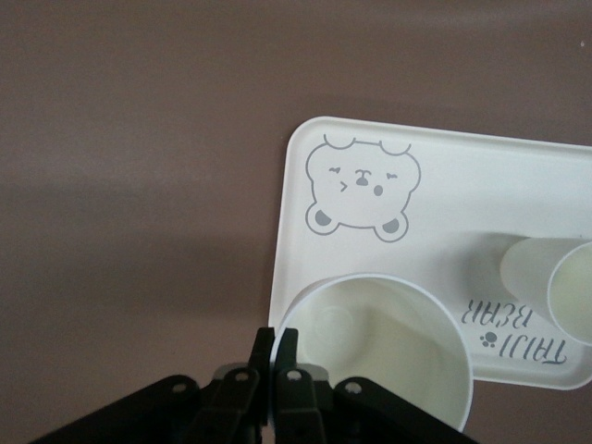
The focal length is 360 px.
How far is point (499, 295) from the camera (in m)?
0.33
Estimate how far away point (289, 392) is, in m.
0.11
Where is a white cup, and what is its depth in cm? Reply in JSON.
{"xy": [371, 326], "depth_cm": 20.3}
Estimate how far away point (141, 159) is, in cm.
32.8
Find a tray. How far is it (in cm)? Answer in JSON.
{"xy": [422, 205], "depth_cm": 32.6}
